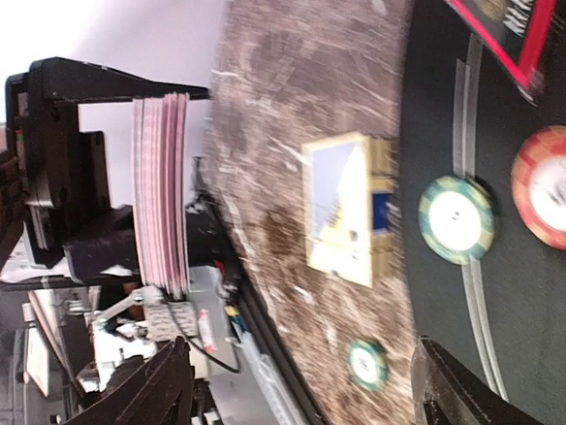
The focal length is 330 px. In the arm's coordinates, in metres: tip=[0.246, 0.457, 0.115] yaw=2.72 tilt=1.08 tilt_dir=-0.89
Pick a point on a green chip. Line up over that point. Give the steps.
Green chip: pixel (455, 213)
Where the gripper would land: (473, 293)
Error right in the image ≈ -0.010 m
Error up in the image ≈ 0.039 m
Image right, in the arm's axes = (cos(yaw), sin(yaw)) = (cos(2.72), sin(2.72)) = (-0.912, 0.409)
Image up, in the arm's axes = (-sin(yaw), cos(yaw)) = (-0.409, -0.912)
Move = error right * image right + error up * image up = -0.010 * (-0.912, 0.409) + 0.039 * (-0.409, -0.912) = (-0.007, -0.040) m
New position = tip + move = (0.246, 0.457) + (-0.007, -0.040) = (0.239, 0.417) m
Distance to move = sqrt((-0.007)^2 + (-0.040)^2) = 0.041 m
Lined up to begin with (within 0.02 m)? 0.041 >= 0.02, so no
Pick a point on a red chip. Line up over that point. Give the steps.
Red chip: pixel (563, 187)
Where the gripper would land: (473, 293)
Error right in the image ≈ 0.044 m
Error up in the image ≈ 0.053 m
Image right, in the arm's axes = (cos(yaw), sin(yaw)) = (cos(2.72), sin(2.72)) = (-0.912, 0.409)
Image up, in the arm's axes = (-sin(yaw), cos(yaw)) = (-0.409, -0.912)
Move = error right * image right + error up * image up = 0.044 * (-0.912, 0.409) + 0.053 * (-0.409, -0.912) = (-0.062, -0.030) m
New position = tip + move = (0.246, 0.457) + (-0.062, -0.030) = (0.184, 0.427) m
Distance to move = sqrt((-0.062)^2 + (-0.030)^2) = 0.069 m
Lined up to begin with (within 0.02 m)? 0.069 >= 0.02, so no
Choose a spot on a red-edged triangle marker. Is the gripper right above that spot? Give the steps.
Red-edged triangle marker: pixel (507, 5)
Where the gripper would land: (473, 293)
Error right in the image ≈ 0.028 m
Error up in the image ≈ 0.130 m
Image right, in the arm's axes = (cos(yaw), sin(yaw)) = (cos(2.72), sin(2.72)) = (-0.912, 0.409)
Image up, in the arm's axes = (-sin(yaw), cos(yaw)) = (-0.409, -0.912)
Move = error right * image right + error up * image up = 0.028 * (-0.912, 0.409) + 0.130 * (-0.409, -0.912) = (-0.079, -0.107) m
New position = tip + move = (0.246, 0.457) + (-0.079, -0.107) = (0.167, 0.350) m
Distance to move = sqrt((-0.079)^2 + (-0.107)^2) = 0.133 m
Lined up (within 0.02 m)? 0.133 >= 0.02, so no
